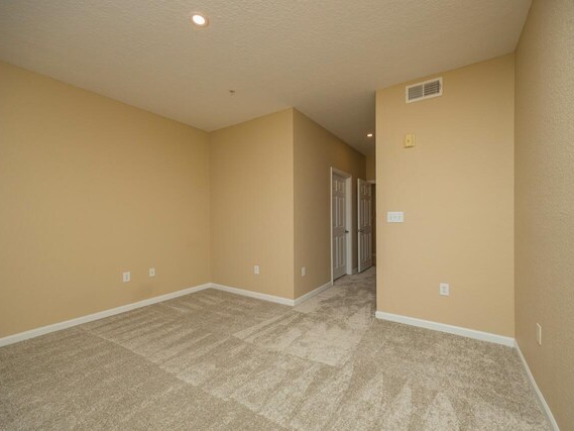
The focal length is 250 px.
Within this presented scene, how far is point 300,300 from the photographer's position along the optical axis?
3458 millimetres

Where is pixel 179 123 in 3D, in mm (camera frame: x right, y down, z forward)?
(-1685, -1437, 3942)

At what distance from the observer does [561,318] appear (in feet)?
4.08

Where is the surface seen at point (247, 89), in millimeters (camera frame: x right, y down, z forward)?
(-455, -1479, 2928)

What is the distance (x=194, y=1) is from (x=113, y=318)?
3315mm

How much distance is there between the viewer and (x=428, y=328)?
8.42 feet

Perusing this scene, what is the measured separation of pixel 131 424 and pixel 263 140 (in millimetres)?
3261

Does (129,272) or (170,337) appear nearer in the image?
(170,337)

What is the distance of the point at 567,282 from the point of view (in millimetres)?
1190

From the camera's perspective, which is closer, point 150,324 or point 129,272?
point 150,324

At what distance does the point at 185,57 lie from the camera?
92.1 inches

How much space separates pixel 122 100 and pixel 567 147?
13.8ft

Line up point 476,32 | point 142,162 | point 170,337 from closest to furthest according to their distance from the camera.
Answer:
point 476,32, point 170,337, point 142,162

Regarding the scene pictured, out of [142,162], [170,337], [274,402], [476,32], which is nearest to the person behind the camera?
[274,402]

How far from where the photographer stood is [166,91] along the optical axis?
2.98m

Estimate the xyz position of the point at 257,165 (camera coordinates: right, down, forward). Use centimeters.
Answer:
(-43, -76, 375)

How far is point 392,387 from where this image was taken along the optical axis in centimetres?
169

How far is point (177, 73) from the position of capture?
2.60 meters

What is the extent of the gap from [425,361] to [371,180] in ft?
15.0

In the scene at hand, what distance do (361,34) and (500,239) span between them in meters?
2.18

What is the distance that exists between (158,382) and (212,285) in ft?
8.35

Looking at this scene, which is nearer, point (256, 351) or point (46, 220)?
point (256, 351)

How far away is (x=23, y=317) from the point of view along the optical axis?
2.50 metres
